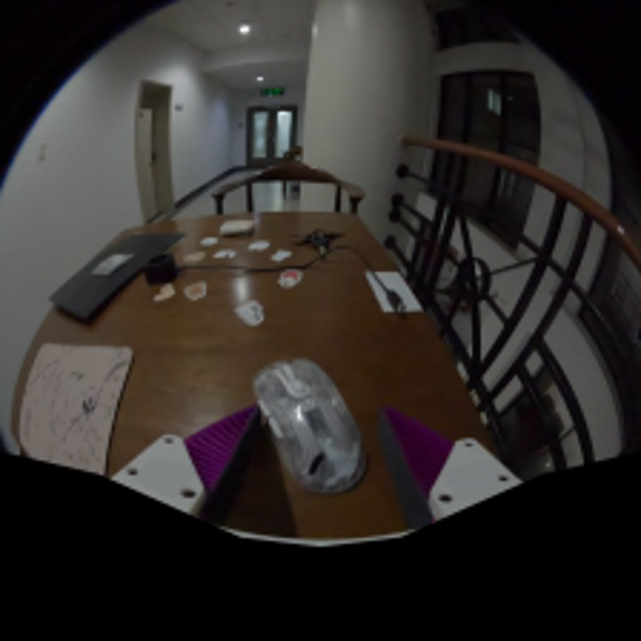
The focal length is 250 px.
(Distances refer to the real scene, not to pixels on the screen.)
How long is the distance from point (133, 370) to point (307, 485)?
0.716ft

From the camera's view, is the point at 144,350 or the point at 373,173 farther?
the point at 373,173

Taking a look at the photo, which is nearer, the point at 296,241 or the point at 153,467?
the point at 153,467

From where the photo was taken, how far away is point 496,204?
10.647 feet

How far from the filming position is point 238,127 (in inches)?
193.94

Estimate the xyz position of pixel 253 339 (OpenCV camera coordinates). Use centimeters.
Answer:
(-7.5, 2.1, 27.0)

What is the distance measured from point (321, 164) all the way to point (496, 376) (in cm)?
193.0

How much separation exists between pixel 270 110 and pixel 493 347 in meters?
7.210

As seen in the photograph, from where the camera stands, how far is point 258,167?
5.862 metres

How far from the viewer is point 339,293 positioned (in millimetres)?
347

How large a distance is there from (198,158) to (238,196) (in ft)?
4.403

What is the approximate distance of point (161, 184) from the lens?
268.4cm

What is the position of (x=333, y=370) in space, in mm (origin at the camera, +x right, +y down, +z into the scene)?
(12, 50, 245)

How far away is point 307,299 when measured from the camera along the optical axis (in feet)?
1.091

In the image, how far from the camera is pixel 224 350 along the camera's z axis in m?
0.253

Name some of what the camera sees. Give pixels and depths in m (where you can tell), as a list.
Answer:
- printed paper sheet [70, 402]
- brown wooden table [201, 359]: 0.241 m
- dark railing [502, 258]: 2.860 m
- silver-grey computer mouse [307, 419]

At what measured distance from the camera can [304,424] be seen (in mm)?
167

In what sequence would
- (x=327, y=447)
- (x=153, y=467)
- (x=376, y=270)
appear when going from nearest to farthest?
(x=153, y=467)
(x=327, y=447)
(x=376, y=270)
